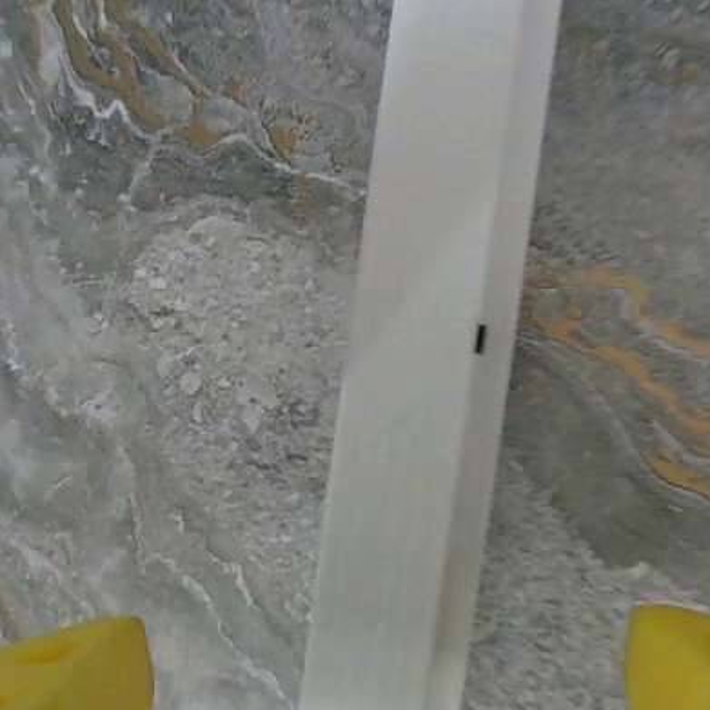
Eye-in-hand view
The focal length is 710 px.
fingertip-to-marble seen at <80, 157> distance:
4.0 in
